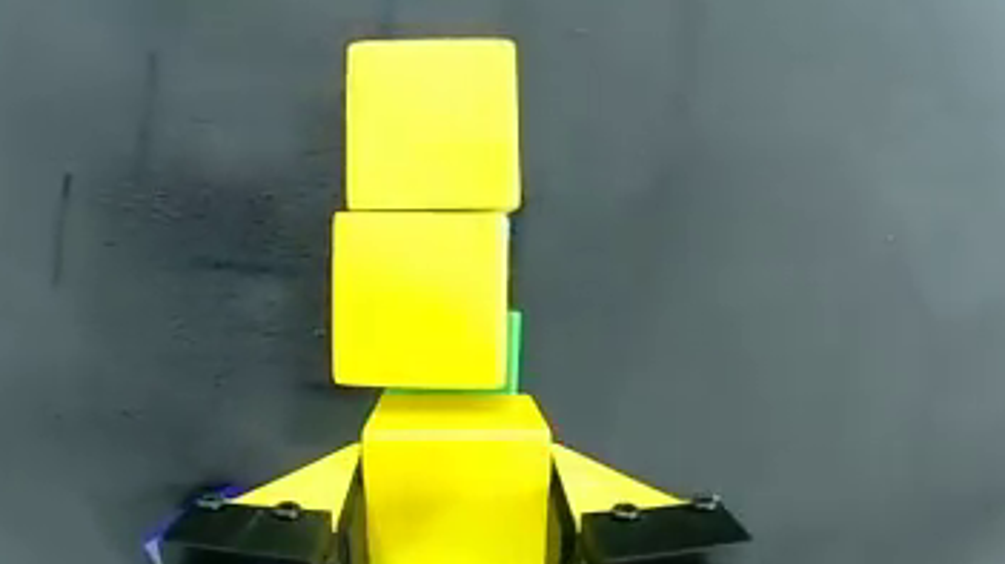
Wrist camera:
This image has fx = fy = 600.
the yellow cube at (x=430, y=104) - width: 1.2 in
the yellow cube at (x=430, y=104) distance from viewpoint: 4.2 in
